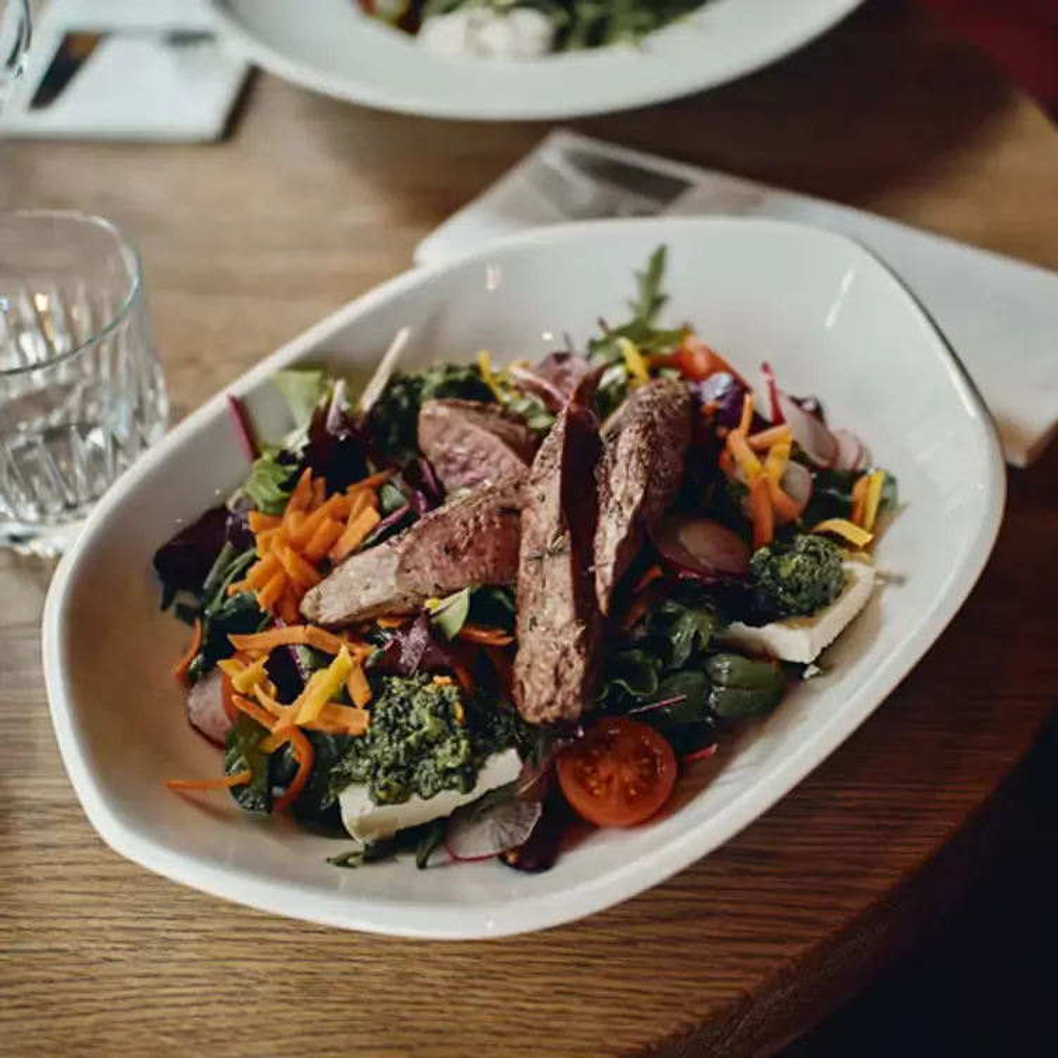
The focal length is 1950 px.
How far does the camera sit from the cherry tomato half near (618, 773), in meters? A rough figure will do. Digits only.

0.57

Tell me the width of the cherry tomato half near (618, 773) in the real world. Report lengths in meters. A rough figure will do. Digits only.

0.03

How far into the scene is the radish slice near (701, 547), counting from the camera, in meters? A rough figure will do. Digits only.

0.60

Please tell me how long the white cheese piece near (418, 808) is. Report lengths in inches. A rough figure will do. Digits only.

2

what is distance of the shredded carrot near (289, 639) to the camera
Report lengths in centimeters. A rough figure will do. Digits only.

59

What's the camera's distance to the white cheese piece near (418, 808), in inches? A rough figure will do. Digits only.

22

